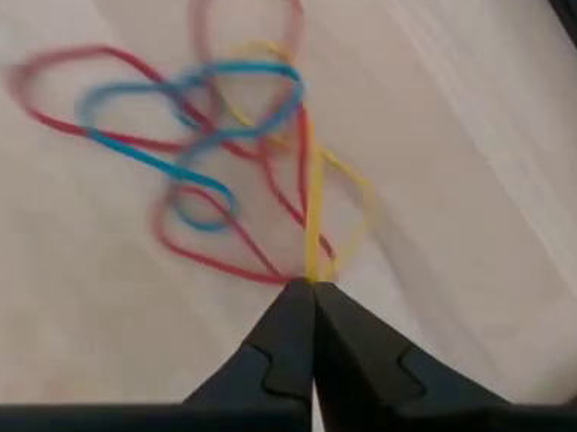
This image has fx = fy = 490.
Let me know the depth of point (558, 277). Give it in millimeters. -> approximately 227 millimeters
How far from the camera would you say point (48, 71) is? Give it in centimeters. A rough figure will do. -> approximately 18 centimeters
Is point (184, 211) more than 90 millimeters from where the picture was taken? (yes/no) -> yes
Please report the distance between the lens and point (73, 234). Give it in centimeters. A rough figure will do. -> approximately 19 centimeters
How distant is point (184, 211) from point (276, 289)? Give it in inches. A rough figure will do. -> approximately 2 inches
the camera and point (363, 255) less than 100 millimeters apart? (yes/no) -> no
